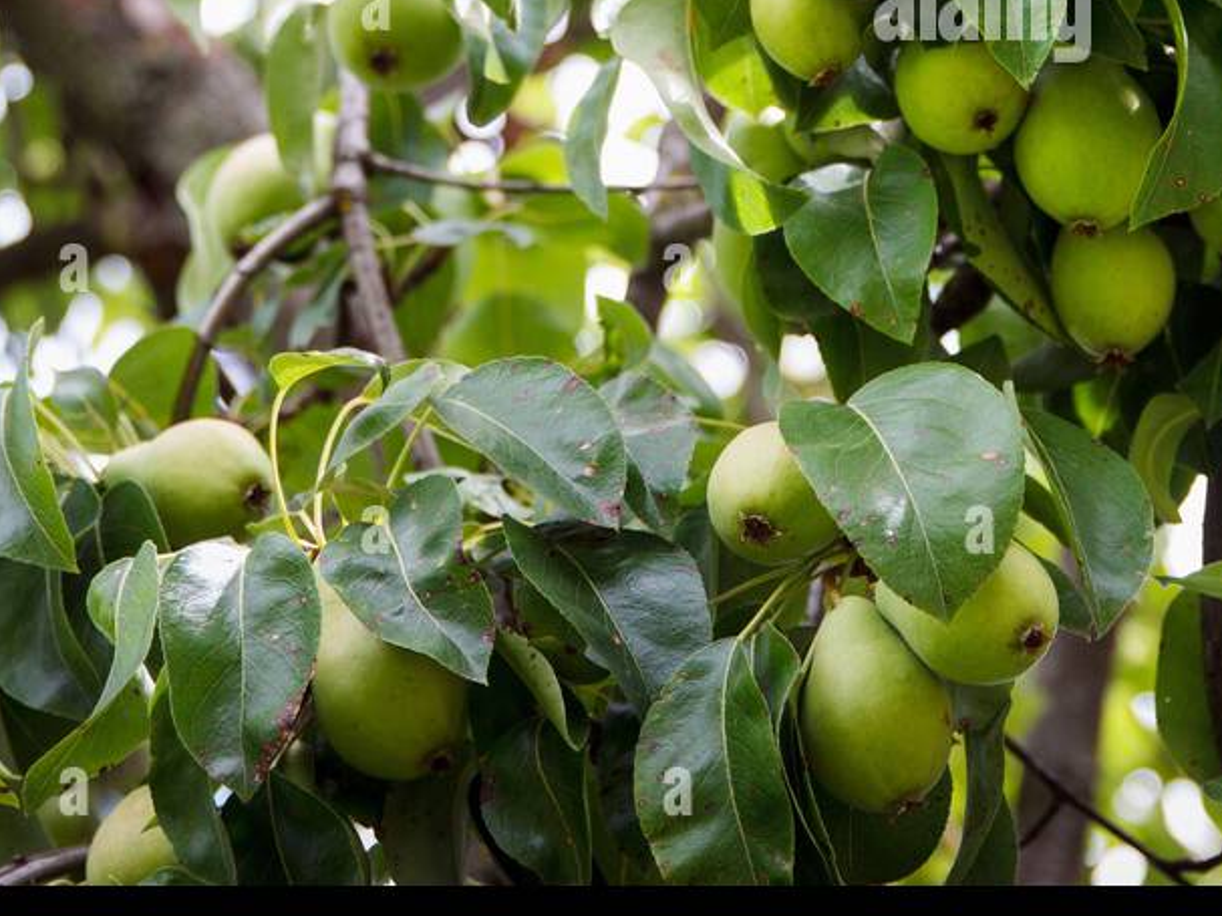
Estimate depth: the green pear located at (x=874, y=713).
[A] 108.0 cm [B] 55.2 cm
[A] 108.0 cm
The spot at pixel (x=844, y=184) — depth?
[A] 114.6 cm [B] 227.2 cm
[A] 114.6 cm
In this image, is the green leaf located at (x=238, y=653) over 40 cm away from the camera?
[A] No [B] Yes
[B] Yes
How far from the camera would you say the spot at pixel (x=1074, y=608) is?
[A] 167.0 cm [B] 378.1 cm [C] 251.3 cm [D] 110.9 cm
[D] 110.9 cm
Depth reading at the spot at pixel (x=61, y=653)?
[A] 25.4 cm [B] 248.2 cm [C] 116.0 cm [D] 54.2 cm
[C] 116.0 cm
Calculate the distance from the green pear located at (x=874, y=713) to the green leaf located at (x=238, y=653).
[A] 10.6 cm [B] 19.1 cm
[B] 19.1 cm
